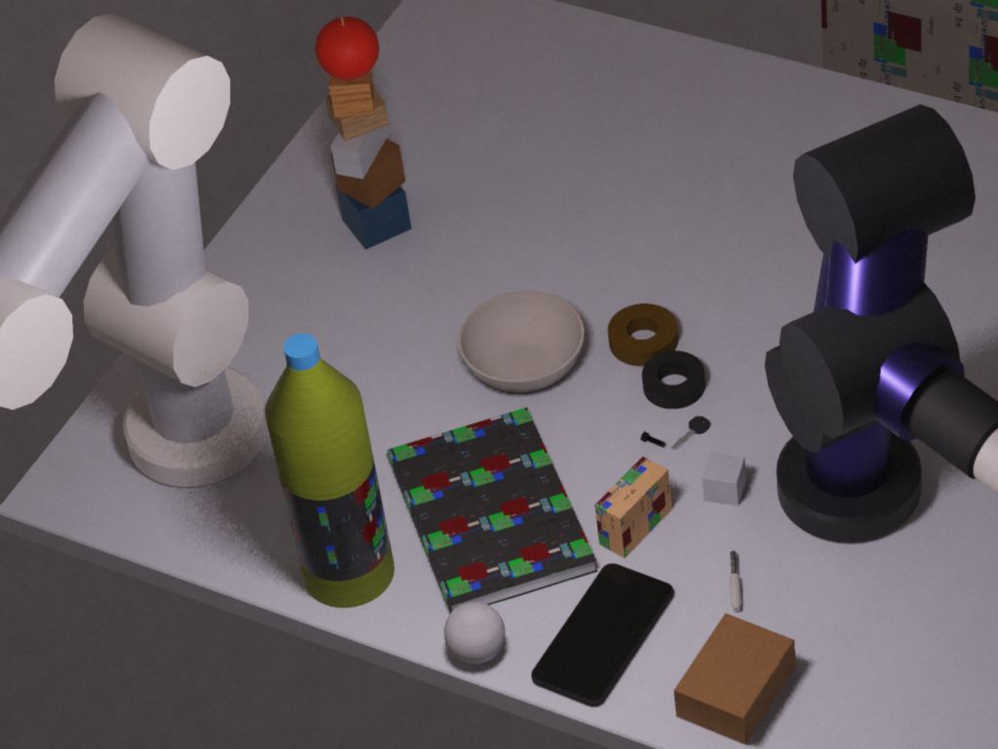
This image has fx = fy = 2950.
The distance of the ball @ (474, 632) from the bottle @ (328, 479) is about 0.19 m.
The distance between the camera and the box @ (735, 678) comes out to 2.63 m.
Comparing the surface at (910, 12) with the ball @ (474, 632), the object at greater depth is the surface at (910, 12).
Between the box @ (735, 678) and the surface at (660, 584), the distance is 0.16 m.
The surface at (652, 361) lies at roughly 2.94 m from the camera.
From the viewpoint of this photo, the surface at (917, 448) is 2.85 m away.
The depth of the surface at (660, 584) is 2.76 m.
